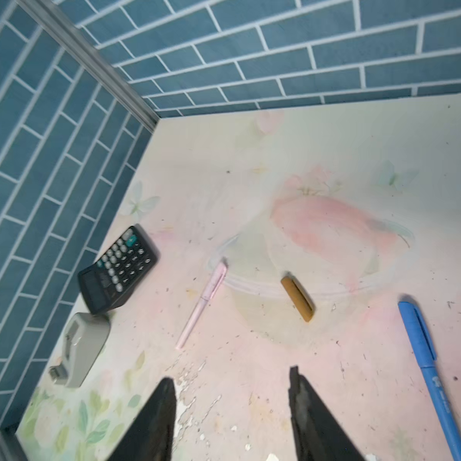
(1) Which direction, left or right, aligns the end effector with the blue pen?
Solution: Right
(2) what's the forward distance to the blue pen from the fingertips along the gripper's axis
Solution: 4.9 inches
